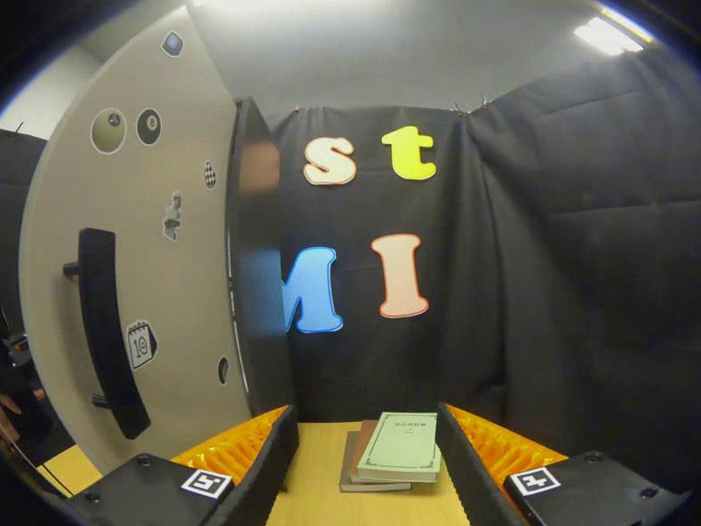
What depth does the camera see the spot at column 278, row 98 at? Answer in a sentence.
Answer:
I'd estimate 42.0 inches.
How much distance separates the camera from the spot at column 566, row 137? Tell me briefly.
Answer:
Roughly 22.5 inches from the viewpoint.
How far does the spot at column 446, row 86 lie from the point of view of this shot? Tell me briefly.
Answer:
43.7 inches from the camera.
